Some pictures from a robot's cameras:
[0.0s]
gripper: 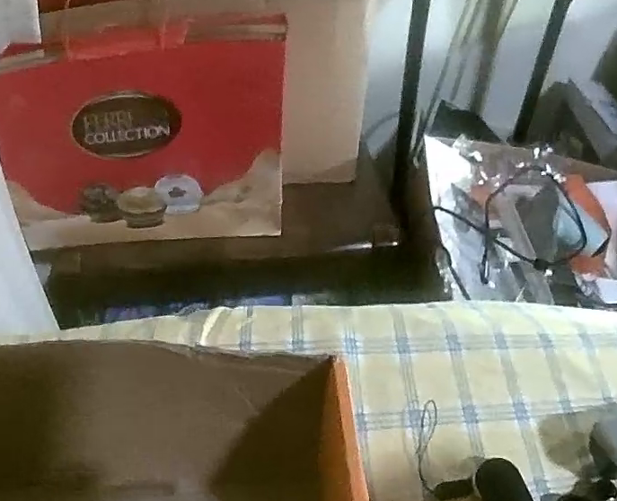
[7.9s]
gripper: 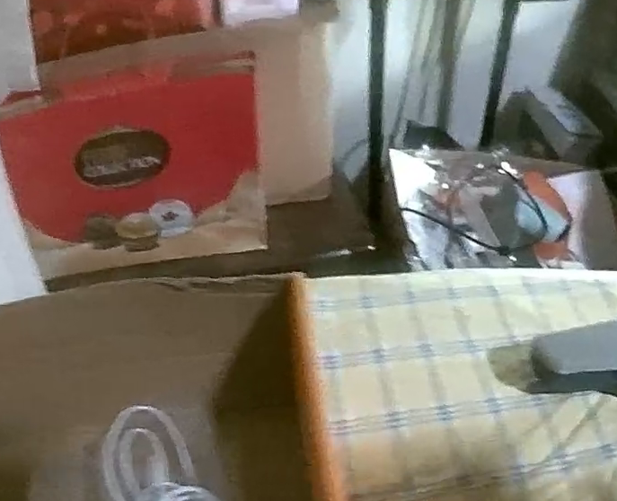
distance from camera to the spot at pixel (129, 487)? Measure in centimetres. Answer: 22.3 cm.
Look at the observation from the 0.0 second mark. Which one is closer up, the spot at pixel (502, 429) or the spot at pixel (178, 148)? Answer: The spot at pixel (502, 429) is the nearer one.
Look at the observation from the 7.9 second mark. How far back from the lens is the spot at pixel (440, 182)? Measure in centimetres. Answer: Roughly 73.0 cm from the viewpoint.
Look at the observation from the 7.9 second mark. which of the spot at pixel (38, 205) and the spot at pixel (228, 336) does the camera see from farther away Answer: It's the spot at pixel (38, 205).
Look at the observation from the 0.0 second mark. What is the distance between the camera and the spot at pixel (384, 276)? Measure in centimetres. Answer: Maybe 65.3 cm.
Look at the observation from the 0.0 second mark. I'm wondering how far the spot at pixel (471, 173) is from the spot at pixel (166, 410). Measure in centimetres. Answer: That's roughly 53.9 cm.
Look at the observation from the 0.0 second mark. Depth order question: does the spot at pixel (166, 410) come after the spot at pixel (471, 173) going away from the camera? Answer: No.
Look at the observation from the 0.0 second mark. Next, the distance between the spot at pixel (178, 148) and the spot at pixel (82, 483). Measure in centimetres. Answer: Approximately 38.4 cm.
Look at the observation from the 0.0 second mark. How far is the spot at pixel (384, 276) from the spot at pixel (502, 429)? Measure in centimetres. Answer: Estimated: 39.6 cm.
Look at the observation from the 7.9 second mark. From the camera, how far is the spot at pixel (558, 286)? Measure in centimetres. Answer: It's roughly 37.2 cm from the lens.
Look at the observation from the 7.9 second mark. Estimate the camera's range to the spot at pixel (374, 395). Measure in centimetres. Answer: Depth: 30.5 cm.
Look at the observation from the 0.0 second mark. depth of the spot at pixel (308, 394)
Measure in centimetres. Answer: The depth is 19.9 cm.
